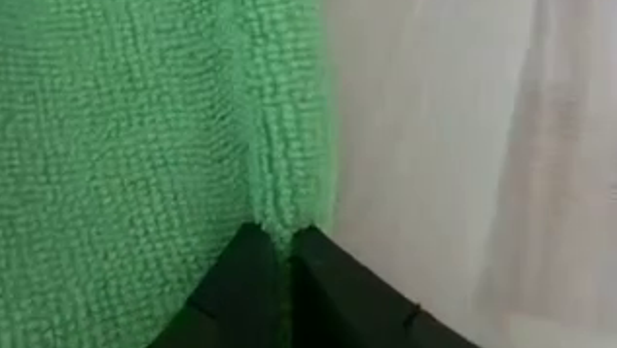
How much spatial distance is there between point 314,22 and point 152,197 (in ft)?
0.14

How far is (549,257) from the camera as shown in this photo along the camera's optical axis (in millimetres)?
125

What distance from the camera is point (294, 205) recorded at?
11.0 cm

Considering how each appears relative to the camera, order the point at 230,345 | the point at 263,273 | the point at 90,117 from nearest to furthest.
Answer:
the point at 230,345 → the point at 263,273 → the point at 90,117

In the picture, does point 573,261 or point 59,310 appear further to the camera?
point 573,261

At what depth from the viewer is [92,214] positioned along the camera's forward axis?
0.352ft

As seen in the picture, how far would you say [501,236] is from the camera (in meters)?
0.12

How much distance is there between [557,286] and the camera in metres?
0.12

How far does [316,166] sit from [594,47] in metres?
0.06

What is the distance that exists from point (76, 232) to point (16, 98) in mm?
26

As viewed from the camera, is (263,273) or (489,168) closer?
(263,273)

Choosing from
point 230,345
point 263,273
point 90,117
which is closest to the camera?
point 230,345

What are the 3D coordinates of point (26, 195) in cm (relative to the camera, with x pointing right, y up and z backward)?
(-4.9, -0.4, -10.4)

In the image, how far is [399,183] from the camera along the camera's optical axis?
0.12 meters

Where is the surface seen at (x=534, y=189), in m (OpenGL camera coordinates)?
(0.042, -0.003, -0.125)

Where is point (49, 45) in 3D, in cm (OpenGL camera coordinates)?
(-4.6, 2.3, -10.7)

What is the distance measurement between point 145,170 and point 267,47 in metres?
0.03

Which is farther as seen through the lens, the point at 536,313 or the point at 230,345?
the point at 536,313

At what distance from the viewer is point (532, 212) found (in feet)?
0.41

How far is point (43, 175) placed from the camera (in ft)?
0.34

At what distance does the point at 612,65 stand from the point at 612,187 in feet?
0.08

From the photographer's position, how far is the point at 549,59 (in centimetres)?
12.7

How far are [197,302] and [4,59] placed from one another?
60 mm
